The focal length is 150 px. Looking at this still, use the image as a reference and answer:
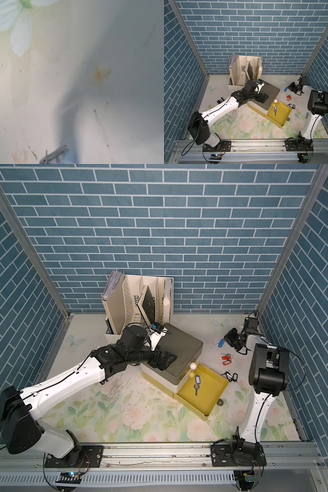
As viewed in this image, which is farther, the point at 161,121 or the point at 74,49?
the point at 74,49

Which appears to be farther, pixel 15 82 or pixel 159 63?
pixel 15 82

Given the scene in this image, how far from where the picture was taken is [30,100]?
155 mm

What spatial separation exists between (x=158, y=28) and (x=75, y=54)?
0.181 ft

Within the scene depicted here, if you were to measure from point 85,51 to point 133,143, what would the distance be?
6.9cm

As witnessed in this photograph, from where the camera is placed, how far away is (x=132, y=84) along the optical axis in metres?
0.114

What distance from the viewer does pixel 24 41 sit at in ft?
0.505

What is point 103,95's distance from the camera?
12.2 cm

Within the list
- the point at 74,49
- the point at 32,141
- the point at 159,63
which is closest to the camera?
the point at 159,63

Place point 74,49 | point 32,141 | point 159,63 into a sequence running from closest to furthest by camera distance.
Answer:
1. point 159,63
2. point 74,49
3. point 32,141

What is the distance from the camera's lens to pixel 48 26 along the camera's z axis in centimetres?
14.0

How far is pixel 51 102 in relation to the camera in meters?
0.144

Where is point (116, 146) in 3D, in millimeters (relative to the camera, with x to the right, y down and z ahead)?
(23, 43, 120)

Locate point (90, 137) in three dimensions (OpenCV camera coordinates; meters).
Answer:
(0.005, 0.041, 0.129)

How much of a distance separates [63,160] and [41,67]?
8.3cm

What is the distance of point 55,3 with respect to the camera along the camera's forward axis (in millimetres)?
136

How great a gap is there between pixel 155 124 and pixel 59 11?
0.350 feet

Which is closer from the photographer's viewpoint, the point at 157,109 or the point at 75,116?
the point at 157,109

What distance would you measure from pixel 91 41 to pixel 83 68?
20mm

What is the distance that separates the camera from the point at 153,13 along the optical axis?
0.107 meters

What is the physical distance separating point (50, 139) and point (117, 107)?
7.1 centimetres

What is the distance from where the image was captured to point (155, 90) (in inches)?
4.29

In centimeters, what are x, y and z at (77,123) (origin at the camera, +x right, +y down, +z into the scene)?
(-0.5, 3.2, 13.3)
